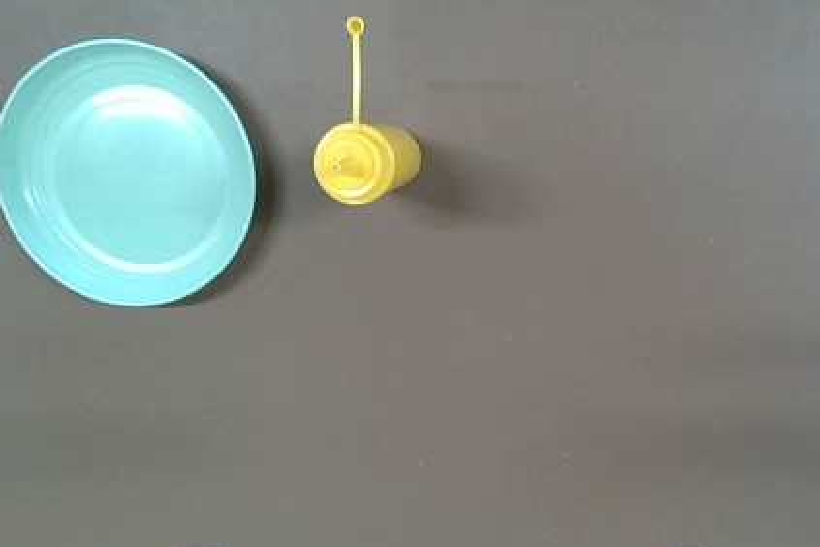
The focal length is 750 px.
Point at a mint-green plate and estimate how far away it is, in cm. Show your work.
Position in the image: (123, 163)
Endpoints: (26, 74), (222, 270)
Span in pixels = sqrt((222 - 26)^2 + (270 - 74)^2) = 277 px
Real span ≈ 19.9 cm
Depth = focal length * real span / span in pixels = 750 * 19.9 / 277 = 53.9 cm
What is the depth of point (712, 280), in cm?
59.1
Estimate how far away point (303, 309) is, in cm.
60.2
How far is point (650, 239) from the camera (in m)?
0.585
